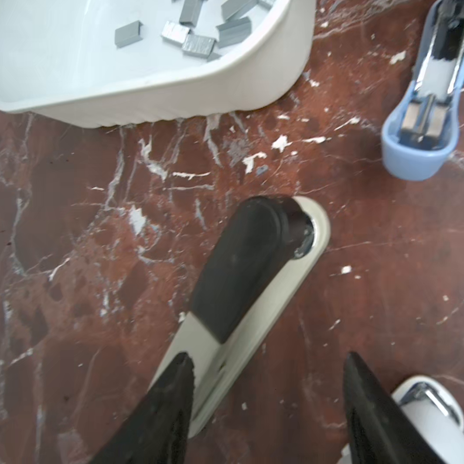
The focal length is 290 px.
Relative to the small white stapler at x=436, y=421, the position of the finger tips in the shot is higher.
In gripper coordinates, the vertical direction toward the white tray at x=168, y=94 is up.
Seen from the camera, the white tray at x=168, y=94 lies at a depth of 15.9 cm.
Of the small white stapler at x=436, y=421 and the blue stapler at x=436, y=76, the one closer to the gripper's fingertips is the small white stapler.
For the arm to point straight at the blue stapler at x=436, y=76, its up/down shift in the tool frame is 7.3 cm up.
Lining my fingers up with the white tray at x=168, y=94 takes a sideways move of 5.2 cm left.
